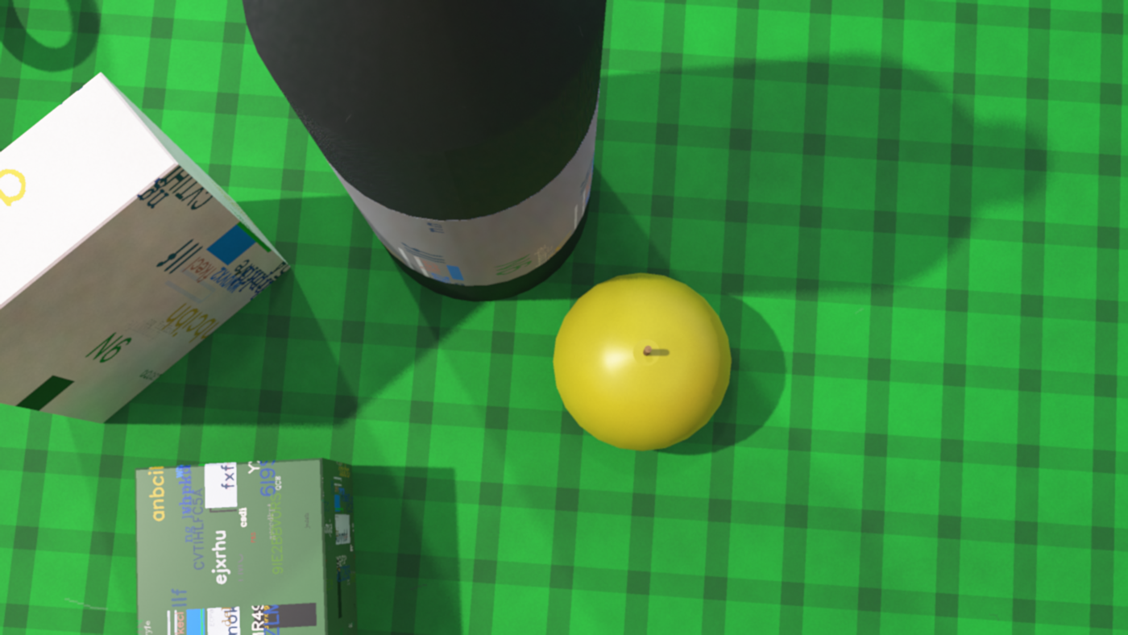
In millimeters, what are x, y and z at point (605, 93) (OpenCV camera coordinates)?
(17, -91, 574)

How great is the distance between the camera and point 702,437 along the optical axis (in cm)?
55.5

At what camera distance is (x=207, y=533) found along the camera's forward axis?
1.576 ft

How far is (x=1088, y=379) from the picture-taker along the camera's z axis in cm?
55.8

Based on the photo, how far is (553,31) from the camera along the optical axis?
322 millimetres

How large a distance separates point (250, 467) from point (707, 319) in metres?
0.169

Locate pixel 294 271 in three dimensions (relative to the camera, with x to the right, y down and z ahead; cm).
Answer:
(-10.7, -1.8, 56.4)

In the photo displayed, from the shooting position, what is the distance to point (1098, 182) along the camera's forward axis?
0.569 metres

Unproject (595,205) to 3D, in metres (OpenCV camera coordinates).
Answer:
(0.013, -0.045, 0.568)

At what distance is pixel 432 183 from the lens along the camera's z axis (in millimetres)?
363

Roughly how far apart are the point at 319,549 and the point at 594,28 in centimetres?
22.5

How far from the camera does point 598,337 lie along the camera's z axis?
1.650 feet

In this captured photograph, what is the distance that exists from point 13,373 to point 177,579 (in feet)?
0.296

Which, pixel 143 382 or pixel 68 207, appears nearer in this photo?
pixel 68 207

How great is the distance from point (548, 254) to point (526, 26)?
0.204 meters

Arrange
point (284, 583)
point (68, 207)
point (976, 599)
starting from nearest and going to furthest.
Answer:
point (68, 207) < point (284, 583) < point (976, 599)

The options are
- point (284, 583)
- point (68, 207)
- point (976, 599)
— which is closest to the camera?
point (68, 207)

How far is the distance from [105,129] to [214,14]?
0.193m

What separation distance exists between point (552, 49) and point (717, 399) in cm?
21.8

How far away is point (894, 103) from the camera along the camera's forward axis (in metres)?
0.574

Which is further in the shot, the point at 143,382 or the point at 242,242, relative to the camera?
the point at 143,382

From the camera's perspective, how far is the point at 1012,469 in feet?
1.815
